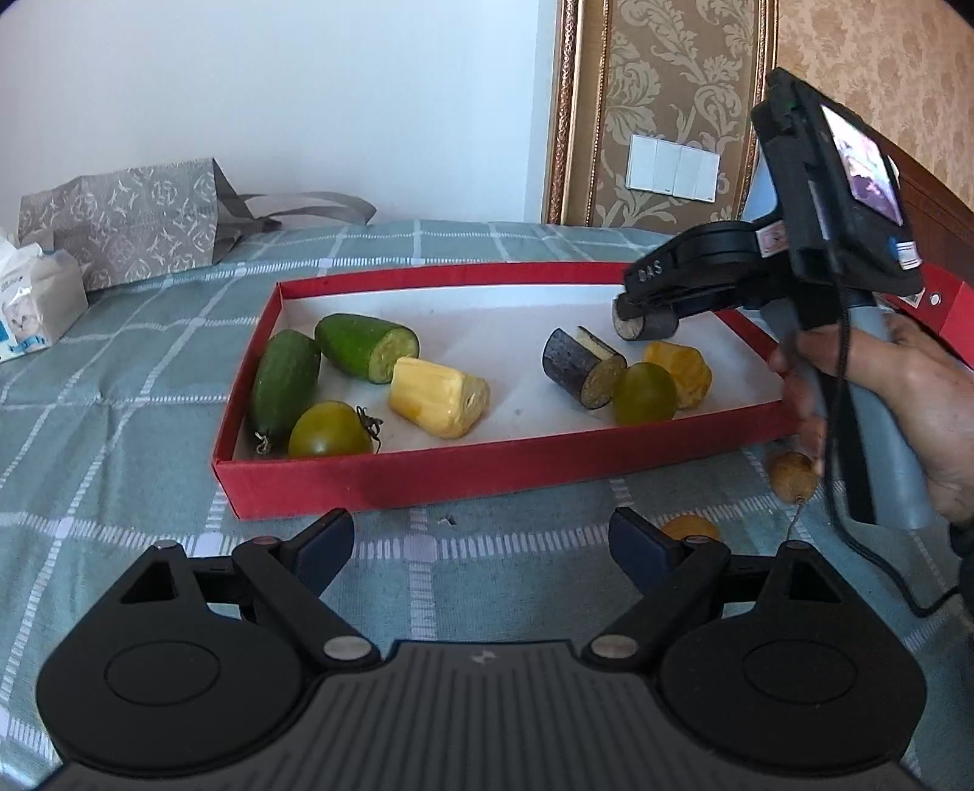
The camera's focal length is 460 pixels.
Would the centre of the photo get closer to the green checked cloth at x=122, y=439 if the green checked cloth at x=122, y=439 were nudged slightly rightward?
Yes.
Looking from the camera, where would a wedge on the yellow chunk at x=440, y=397 stop it from drifting sideways into the green fruit at x=644, y=393, left or right?
Right.
To move the green checked cloth at x=122, y=439 to the centre of the picture, should it be slid left or right?
Right.
